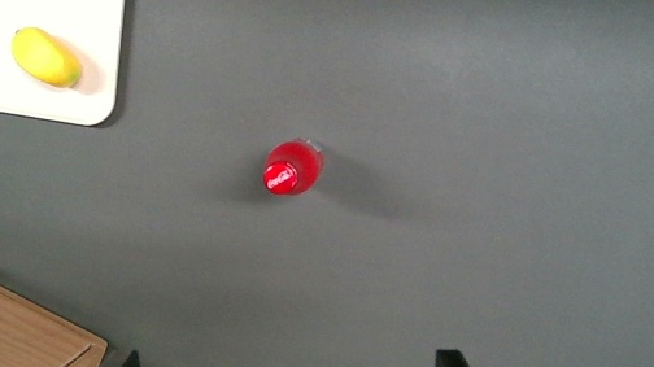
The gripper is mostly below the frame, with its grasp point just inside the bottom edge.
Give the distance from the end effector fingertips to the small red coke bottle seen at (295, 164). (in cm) 28.7
